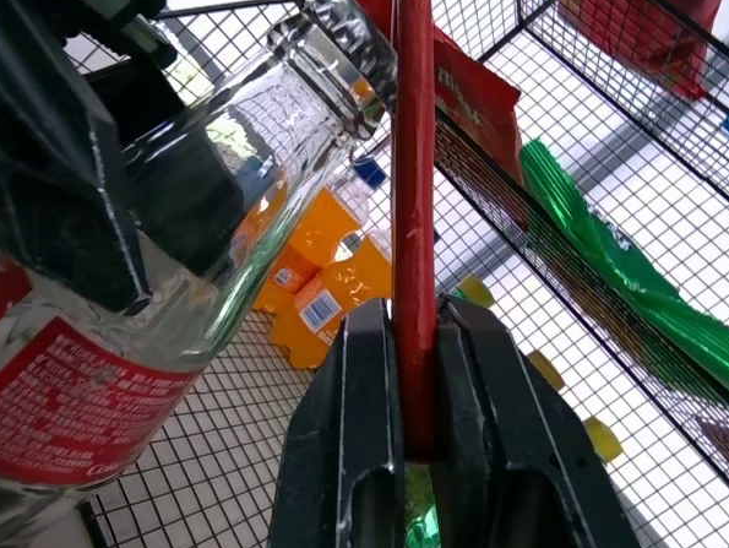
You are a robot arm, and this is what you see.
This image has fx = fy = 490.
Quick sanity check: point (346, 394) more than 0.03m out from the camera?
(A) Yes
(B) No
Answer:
A
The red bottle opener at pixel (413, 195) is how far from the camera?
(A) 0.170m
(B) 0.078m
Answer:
B
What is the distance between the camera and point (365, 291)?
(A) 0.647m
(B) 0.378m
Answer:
B
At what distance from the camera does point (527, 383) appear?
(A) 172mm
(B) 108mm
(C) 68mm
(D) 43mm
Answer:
C
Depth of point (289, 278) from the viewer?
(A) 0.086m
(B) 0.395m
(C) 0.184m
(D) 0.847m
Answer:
B
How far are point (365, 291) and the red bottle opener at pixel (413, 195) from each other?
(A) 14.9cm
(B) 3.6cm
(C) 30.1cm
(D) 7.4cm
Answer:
C
